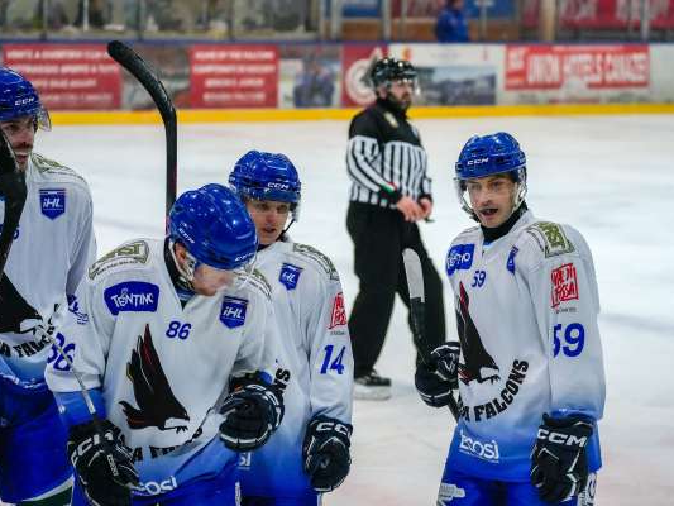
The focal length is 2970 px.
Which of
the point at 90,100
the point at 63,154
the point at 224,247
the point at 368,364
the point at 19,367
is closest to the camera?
the point at 224,247

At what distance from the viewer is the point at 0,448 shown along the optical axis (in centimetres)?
787

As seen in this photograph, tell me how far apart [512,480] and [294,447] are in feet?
1.77

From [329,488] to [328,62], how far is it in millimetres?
28344

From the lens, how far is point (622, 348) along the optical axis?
48.2ft

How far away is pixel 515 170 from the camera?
274 inches

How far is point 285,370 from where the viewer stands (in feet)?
23.0

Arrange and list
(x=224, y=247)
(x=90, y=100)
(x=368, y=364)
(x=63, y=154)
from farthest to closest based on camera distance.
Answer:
(x=90, y=100) → (x=63, y=154) → (x=368, y=364) → (x=224, y=247)

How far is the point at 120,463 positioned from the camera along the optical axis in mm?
6049

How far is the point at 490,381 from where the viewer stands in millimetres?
6963

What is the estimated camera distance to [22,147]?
7754mm

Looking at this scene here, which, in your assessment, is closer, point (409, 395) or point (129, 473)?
point (129, 473)

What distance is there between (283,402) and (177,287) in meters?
0.68

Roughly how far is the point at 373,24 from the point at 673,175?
12894 millimetres

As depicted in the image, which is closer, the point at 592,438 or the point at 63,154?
the point at 592,438

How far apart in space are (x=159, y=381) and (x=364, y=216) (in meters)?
6.78

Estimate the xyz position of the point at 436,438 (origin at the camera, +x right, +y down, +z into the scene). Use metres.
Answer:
(0.39, 0.73, 11.73)

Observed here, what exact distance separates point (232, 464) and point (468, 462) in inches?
29.0

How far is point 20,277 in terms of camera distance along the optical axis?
780 centimetres

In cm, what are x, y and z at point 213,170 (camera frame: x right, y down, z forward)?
(-106, -71, 2546)

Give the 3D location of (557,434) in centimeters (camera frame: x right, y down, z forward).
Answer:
(48, 40, 652)

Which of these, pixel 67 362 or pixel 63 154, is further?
pixel 63 154

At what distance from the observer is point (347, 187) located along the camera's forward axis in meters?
24.6
